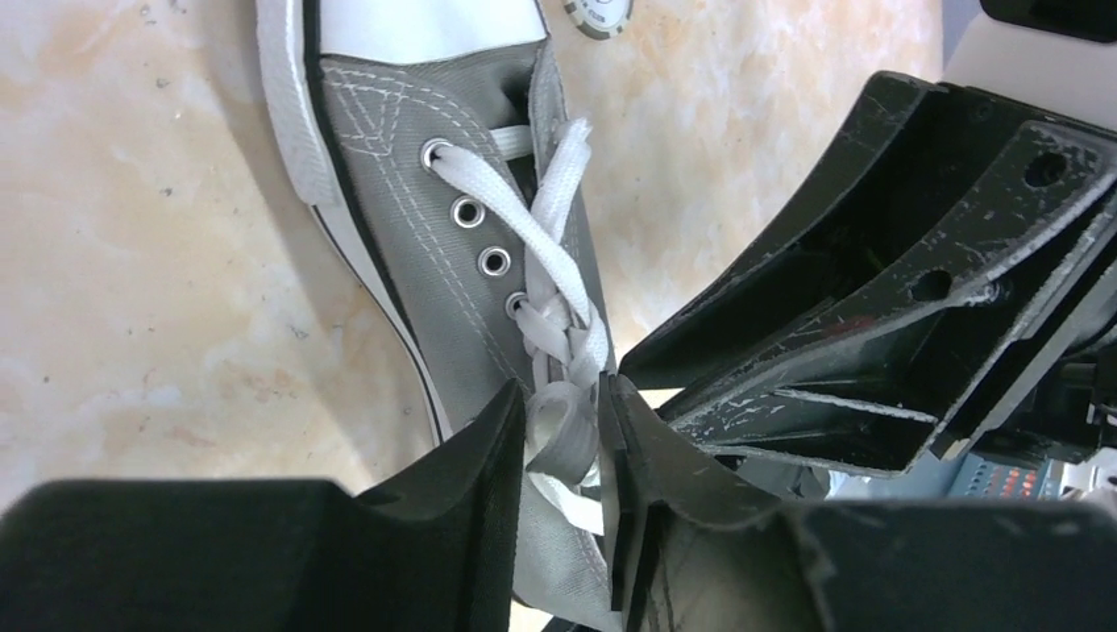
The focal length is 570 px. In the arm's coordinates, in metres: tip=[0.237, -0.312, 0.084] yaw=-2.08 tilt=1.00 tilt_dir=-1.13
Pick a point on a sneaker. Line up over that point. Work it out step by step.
Sneaker: pixel (436, 150)
Going straight down, the gripper lands at: (563, 388)
Gap right in the picture: about -0.026 m
Gap up in the picture: about 0.061 m
Picture right, in the arm's axes = (cos(yaw), sin(yaw)) = (cos(-2.08), sin(-2.08)) = (-0.487, -0.873)
Picture up, in the arm's axes = (-sin(yaw), cos(yaw)) = (0.873, -0.487)
Move = gap right * picture right + gap up * picture up = -0.026 * (-0.487, -0.873) + 0.061 * (0.873, -0.487) = (0.066, -0.007) m
Goal = tip + move = (0.237, -0.312) + (0.066, -0.007) = (0.303, -0.319) m
Distance to move = sqrt(0.066^2 + (-0.007)^2) = 0.066 m
Lined up to begin with (within 0.02 m)? 0.066 >= 0.02, so no
